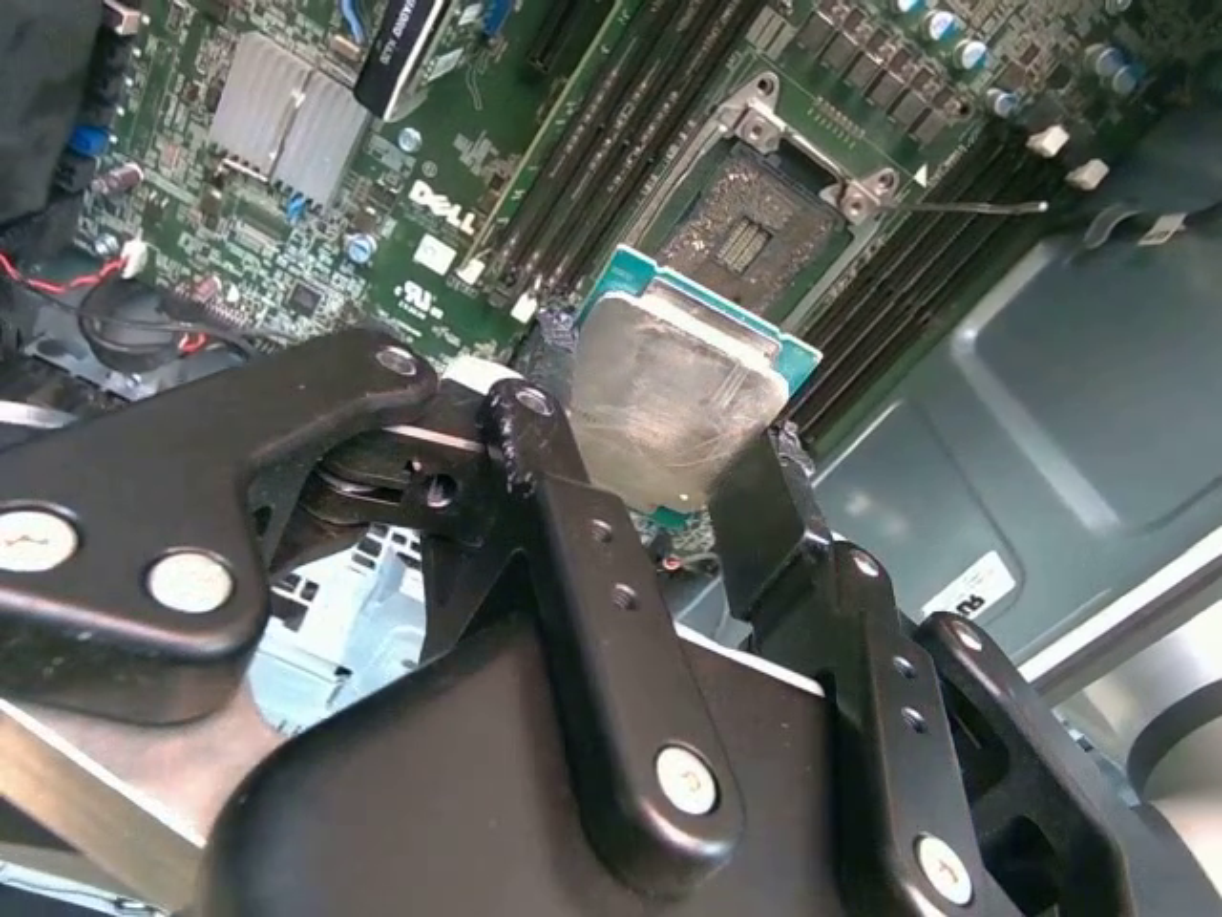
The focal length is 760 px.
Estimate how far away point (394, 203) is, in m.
0.28
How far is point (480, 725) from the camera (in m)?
0.07
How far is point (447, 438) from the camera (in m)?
0.10
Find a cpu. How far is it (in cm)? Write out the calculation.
Pixel: (669, 392)
Edges: (575, 345), (745, 440)
Span in the image = sqrt((745 - 575)^2 + (440 - 345)^2) = 195 px
True span: about 3.9 cm
Depth = focal length * true span / span in the image = 760 * 3.9 / 195 = 15.2 cm
